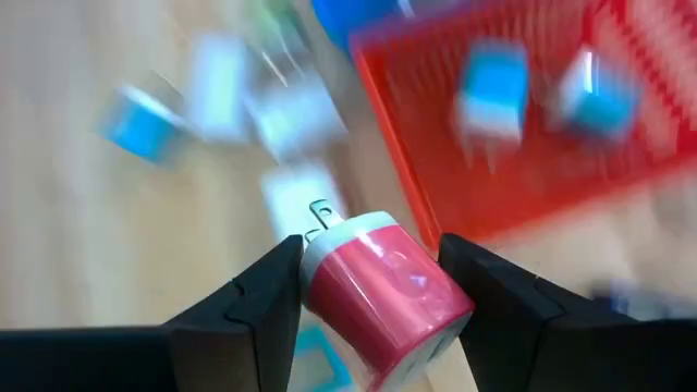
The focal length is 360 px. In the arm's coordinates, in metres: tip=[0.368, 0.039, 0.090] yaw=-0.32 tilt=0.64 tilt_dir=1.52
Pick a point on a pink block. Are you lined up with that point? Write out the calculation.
Pink block: at (382, 292)
Spot straight below the gripper: (380, 253)
Gap right in the picture ≈ 0.003 m
Gap up in the picture ≈ -0.012 m
Picture right, in the arm's axes = (cos(yaw), sin(yaw)) = (cos(-0.32), sin(-0.32)) = (0.949, -0.315)
Picture up, in the arm's axes = (-sin(yaw), cos(yaw)) = (0.315, 0.949)
Move = gap right × picture right + gap up × picture up = 0.003 × (0.949, -0.315) + (-0.012) × (0.315, 0.949) = (-0.001, -0.012) m
Target = tip + move = (0.368, 0.039) + (-0.001, -0.012) = (0.367, 0.027) m
Distance to move = √((-0.001)² + (-0.012)²) = 0.012 m
Lined up (within 0.02 m)? 0.012 < 0.02, so yes
